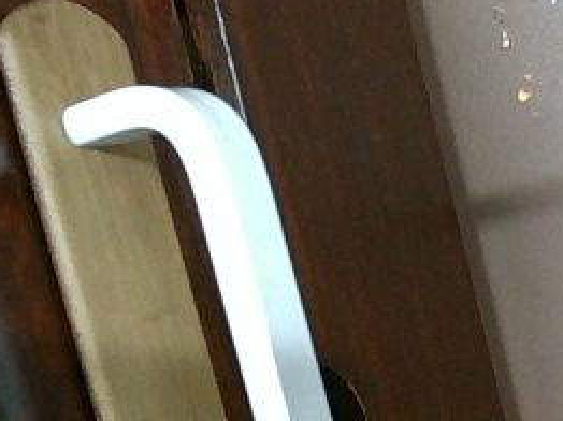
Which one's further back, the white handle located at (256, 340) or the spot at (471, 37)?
The spot at (471, 37).

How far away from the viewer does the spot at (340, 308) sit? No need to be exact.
21 centimetres.

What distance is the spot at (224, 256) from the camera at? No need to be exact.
14 centimetres.

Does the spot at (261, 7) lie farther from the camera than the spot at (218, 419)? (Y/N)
Y.

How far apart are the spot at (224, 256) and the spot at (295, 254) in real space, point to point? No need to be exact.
6 centimetres.

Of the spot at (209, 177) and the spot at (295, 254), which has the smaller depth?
The spot at (209, 177).

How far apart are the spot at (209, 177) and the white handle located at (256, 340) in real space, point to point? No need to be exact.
3 centimetres.

